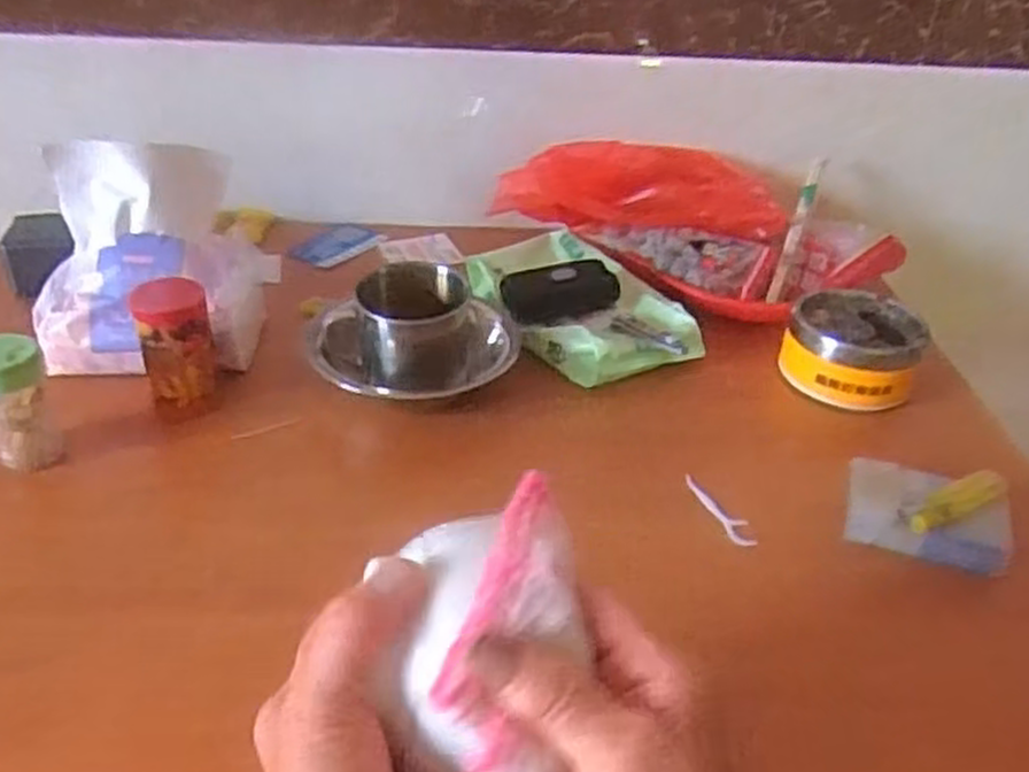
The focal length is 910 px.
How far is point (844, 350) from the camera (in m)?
0.685
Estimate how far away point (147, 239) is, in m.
0.623
